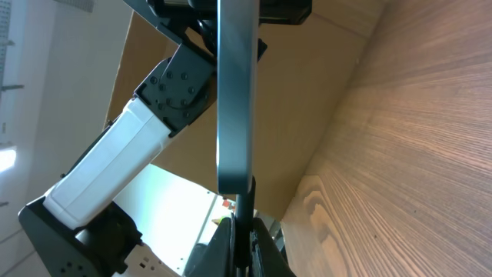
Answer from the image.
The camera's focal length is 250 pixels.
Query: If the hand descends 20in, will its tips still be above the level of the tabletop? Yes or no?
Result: no
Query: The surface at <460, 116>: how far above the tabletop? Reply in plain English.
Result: The surface at <460, 116> is 0.0in above the tabletop.
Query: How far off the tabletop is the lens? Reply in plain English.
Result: The lens's height over the tabletop is 10.4in.
